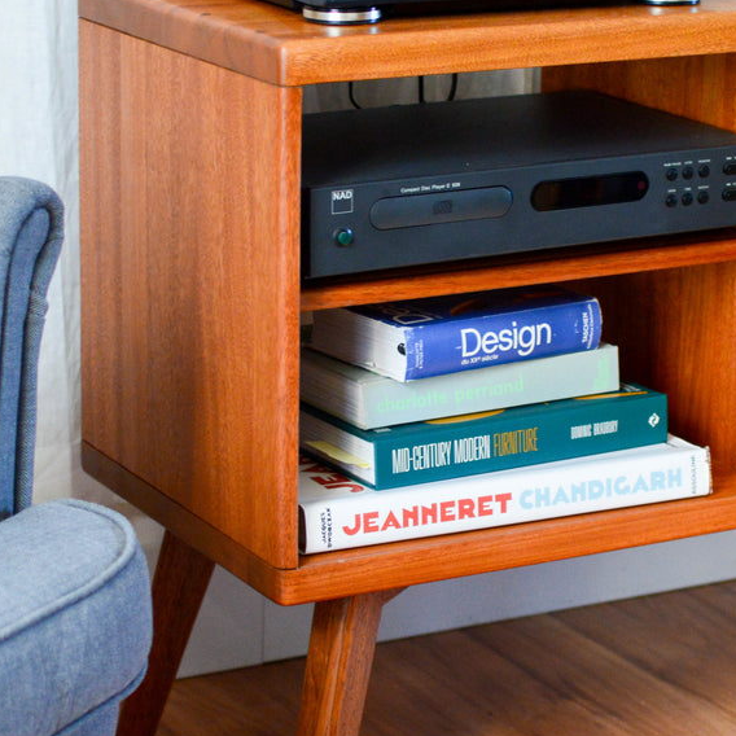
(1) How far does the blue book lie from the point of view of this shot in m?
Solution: Roughly 2.47 metres.
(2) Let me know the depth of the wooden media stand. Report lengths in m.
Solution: Roughly 2.70 metres.
